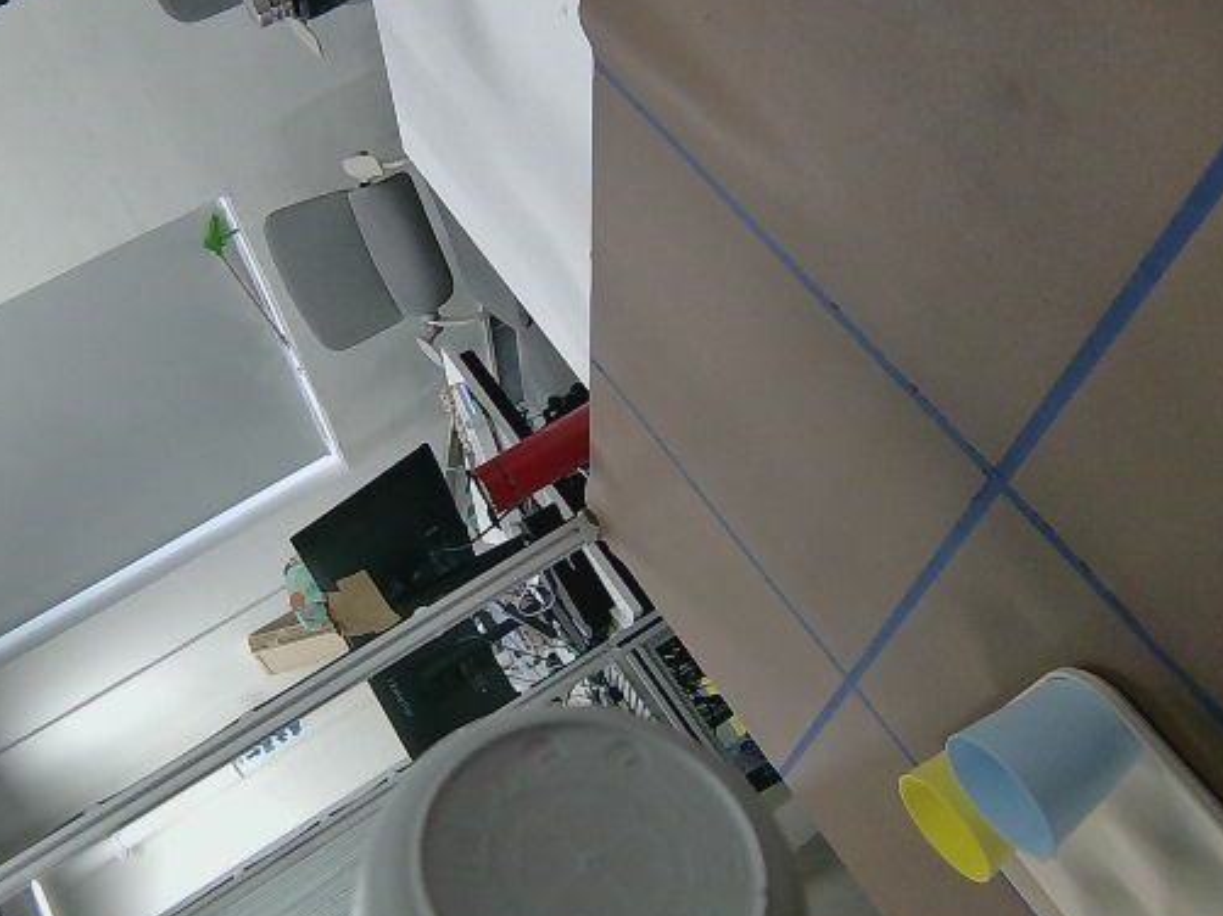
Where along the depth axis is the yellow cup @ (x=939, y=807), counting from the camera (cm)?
Approximately 73.3 centimeters.
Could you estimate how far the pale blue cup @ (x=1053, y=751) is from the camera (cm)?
Approximately 59.9 centimeters.
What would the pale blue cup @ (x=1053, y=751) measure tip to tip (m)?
Approximately 0.098 meters.
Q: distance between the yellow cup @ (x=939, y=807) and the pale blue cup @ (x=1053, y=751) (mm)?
Approximately 155 millimeters.
